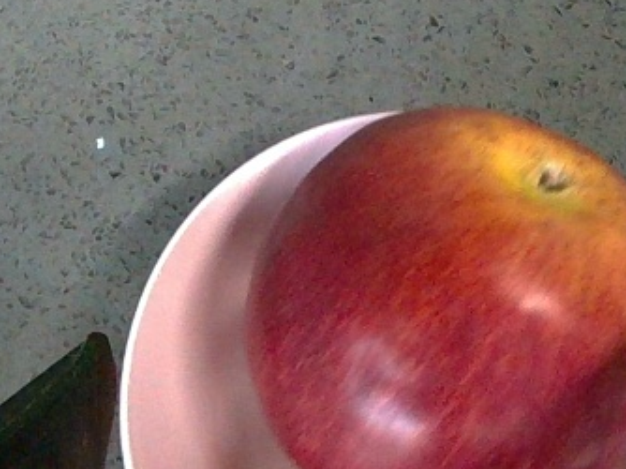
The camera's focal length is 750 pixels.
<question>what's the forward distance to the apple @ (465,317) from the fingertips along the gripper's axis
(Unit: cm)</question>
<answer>1.1 cm.</answer>
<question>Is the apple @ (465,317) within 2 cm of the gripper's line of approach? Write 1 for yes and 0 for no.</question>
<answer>1</answer>
